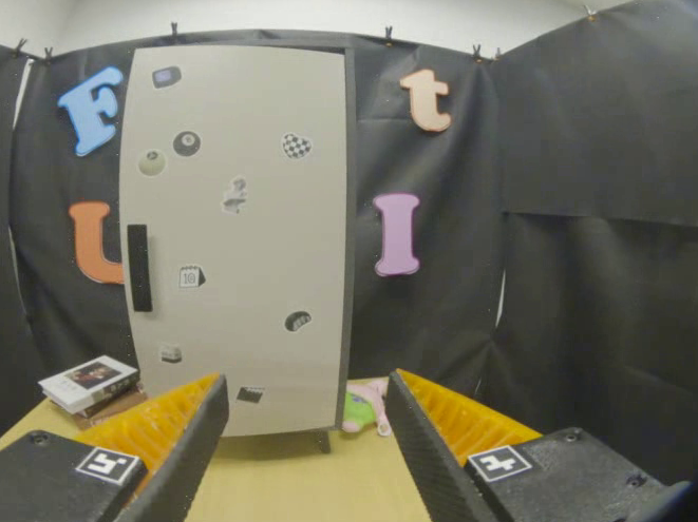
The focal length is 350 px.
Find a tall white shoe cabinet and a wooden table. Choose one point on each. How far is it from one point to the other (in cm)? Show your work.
Tall white shoe cabinet: pixel (237, 231), depth ≈ 55.8 cm
Wooden table: pixel (287, 505), depth ≈ 48.8 cm
Gap across the image ≈ 59.3 cm
Depth gap = 55.8 - 48.8 = 7.0 cm
Total distance = √(gap across the image² + depth gap²) = √(59.3² + 7.0²) = 59.7 cm
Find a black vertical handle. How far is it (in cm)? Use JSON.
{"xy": [138, 268], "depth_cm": 54.1}
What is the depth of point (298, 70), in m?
0.527
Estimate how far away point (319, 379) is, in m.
0.617
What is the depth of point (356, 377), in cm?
128.1
